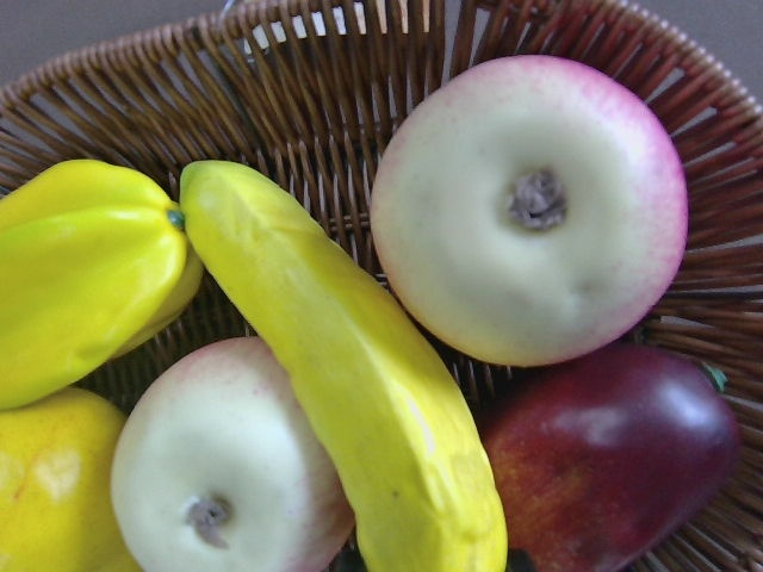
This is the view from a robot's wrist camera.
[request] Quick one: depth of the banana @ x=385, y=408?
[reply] approximately 13.4 centimetres
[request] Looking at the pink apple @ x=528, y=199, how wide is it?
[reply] approximately 7.6 centimetres
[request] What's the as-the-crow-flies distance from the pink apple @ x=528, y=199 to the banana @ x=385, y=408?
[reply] approximately 6.0 centimetres
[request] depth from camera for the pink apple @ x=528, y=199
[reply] approximately 12.3 centimetres
